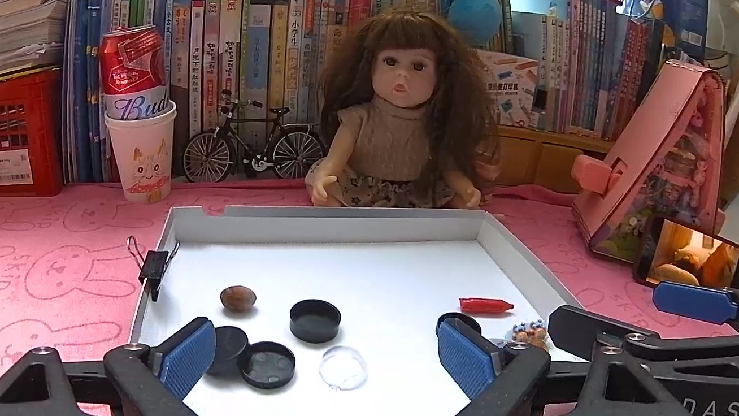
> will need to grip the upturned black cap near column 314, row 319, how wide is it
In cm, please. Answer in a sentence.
The upturned black cap near column 314, row 319 has a width of 3.4 cm.
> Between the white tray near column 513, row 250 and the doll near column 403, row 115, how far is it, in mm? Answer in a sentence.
Measured point to point, the doll near column 403, row 115 and the white tray near column 513, row 250 are 177 mm apart.
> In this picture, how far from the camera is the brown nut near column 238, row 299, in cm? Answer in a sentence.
The distance between the lens and the brown nut near column 238, row 299 is 28.0 cm.
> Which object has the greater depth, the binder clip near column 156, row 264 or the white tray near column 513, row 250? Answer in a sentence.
From the camera's viewpoint, the farther of the binder clip near column 156, row 264 and the white tray near column 513, row 250 is the white tray.
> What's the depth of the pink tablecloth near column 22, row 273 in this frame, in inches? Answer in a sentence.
The distance from the camera to the pink tablecloth near column 22, row 273 is 11.3 in.
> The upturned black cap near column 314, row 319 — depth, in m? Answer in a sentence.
From where the picture was taken, the upturned black cap near column 314, row 319 is about 0.281 m away.
